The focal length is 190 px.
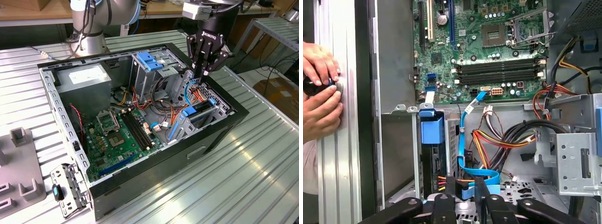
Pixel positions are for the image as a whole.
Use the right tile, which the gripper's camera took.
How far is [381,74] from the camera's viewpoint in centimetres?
27.4

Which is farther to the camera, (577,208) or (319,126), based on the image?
(319,126)

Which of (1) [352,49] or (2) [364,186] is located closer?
(2) [364,186]

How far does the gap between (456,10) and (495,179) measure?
1.047 ft

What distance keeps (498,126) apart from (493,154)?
5.5 cm

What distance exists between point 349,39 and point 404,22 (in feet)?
0.56

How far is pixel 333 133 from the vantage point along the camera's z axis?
17.34 inches

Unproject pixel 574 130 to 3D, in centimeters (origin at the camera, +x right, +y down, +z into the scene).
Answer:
(14.5, 1.9, 21.6)

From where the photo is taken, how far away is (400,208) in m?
0.10

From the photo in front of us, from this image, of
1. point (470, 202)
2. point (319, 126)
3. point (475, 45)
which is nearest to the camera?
point (470, 202)

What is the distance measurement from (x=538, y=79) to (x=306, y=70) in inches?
18.00

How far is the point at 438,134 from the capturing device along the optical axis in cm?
21.5

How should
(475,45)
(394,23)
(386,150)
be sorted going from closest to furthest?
1. (386,150)
2. (394,23)
3. (475,45)

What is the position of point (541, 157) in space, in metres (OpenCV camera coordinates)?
(0.138, 0.066, 0.282)

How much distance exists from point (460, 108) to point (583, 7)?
0.23 meters

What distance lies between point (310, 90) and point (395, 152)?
274 millimetres

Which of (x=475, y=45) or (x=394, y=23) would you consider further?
(x=475, y=45)

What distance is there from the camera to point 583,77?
12.30 inches

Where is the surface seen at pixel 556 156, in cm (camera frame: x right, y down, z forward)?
(10.4, 4.2, 18.3)

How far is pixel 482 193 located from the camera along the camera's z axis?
0.398ft

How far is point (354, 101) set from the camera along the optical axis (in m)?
0.43

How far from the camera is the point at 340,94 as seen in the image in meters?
0.43

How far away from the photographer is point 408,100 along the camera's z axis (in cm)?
35.3
